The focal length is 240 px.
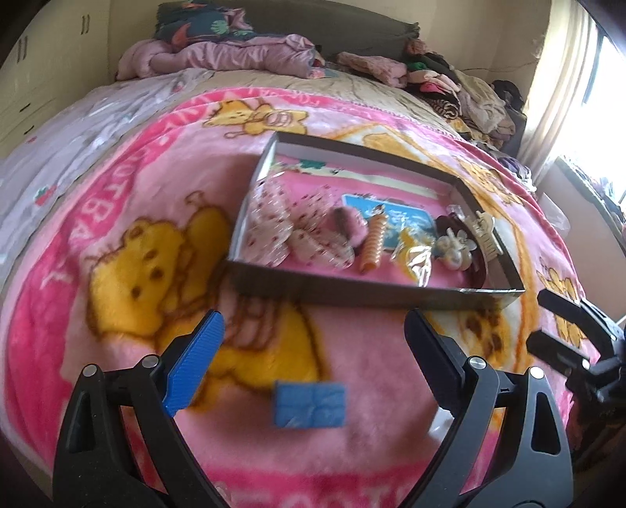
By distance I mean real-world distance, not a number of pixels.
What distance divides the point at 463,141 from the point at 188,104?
838 mm

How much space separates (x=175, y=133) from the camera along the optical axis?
331 mm

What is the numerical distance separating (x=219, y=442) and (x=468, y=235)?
304 millimetres

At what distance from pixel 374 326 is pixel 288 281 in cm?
7.9

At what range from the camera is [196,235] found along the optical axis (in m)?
0.201

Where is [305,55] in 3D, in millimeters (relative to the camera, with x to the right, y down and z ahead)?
(-31, -901, 853)

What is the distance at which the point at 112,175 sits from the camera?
23.8 cm

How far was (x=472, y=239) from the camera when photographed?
0.233 metres

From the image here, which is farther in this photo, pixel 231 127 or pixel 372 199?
pixel 231 127

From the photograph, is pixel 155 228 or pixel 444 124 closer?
pixel 155 228

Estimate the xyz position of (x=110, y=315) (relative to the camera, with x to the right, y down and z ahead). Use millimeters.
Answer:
(-144, 47, 121)

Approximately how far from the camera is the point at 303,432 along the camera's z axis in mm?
124

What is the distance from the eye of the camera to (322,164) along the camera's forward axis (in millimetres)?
325

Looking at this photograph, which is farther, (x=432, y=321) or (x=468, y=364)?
(x=432, y=321)

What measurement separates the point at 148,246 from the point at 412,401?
26.0cm

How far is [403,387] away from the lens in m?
0.151

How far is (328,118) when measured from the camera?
477 mm
